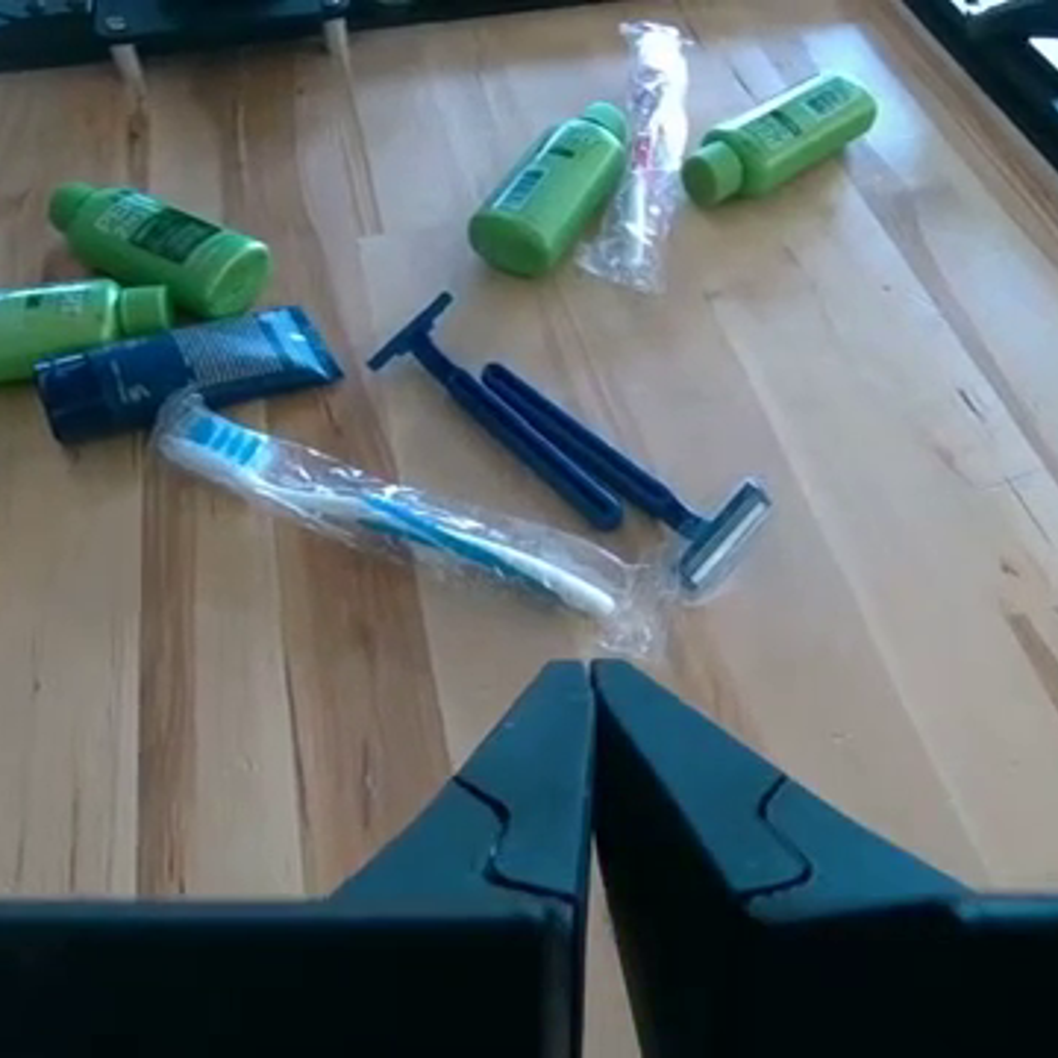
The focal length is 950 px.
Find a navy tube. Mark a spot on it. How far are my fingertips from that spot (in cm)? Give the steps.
Where the fingertips would meet: at (601, 688), depth ≈ 10.9 cm
Navy tube: at (186, 371), depth ≈ 33.5 cm
Ahead = object depth - fingertip depth = 33.5 - 10.9 = 22.6 cm
Right of the fingertips ≈ -12.5 cm
Down from the fingertips ≈ -7.3 cm
Straight-line distance = sqrt(ahead^2 + right^2 + down^2) = sqrt(22.6^2 + (-12.5)^2 + (-7.3)^2) = 26.8 cm
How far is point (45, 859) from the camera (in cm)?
25.5
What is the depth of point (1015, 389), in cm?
35.1
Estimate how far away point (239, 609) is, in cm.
30.0
